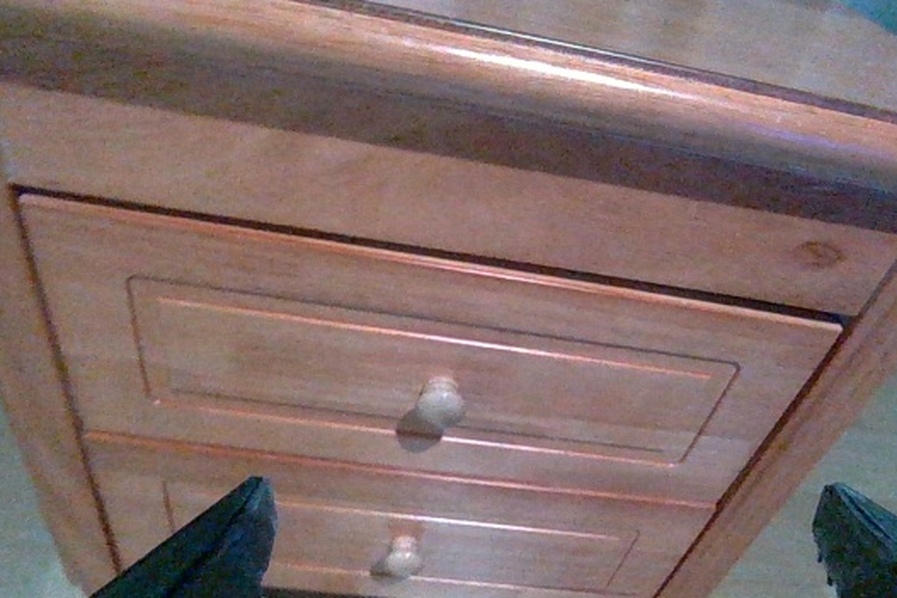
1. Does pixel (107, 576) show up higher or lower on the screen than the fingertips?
In the picture, pixel (107, 576) appears lower than the fingertips.
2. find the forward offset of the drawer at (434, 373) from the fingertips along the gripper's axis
Something like 0.207 m.
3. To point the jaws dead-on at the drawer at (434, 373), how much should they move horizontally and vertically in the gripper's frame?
It's 0.032 m to the left and 0.100 m down.
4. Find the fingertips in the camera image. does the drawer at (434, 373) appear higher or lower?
In the camera image, the drawer at (434, 373) appears higher than the fingertips.
